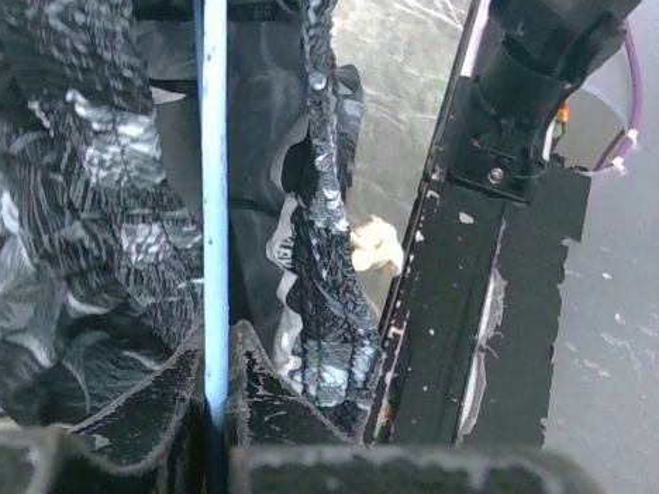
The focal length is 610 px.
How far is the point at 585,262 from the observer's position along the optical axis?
481 mm

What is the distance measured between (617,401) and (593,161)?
203mm

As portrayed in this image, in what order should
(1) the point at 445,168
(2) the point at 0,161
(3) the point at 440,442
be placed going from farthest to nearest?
(1) the point at 445,168 → (3) the point at 440,442 → (2) the point at 0,161

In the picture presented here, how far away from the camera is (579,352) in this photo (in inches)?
17.49

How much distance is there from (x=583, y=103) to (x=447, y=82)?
0.12 meters

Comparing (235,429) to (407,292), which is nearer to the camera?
(235,429)

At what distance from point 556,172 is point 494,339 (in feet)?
0.54

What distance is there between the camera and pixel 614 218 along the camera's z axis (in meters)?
0.51

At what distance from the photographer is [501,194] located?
495 millimetres

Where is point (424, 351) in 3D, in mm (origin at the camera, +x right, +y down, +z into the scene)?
(64, 72, 428)

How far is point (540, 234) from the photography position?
0.49m

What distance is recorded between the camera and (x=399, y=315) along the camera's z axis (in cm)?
43.7

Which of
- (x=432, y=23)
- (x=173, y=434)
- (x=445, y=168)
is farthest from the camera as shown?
(x=432, y=23)

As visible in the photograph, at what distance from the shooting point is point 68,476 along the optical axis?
0.04 meters

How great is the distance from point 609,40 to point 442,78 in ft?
0.52

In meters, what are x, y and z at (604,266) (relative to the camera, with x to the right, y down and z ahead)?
(0.204, 0.015, 0.483)

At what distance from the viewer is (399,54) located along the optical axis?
563 mm

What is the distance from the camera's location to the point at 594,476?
404 mm

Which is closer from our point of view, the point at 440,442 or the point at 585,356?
the point at 440,442

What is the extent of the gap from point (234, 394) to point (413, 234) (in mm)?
388

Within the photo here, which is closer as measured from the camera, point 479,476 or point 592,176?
point 479,476

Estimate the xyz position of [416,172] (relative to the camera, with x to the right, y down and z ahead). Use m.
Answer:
(0.068, -0.060, 0.502)

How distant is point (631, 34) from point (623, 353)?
316mm
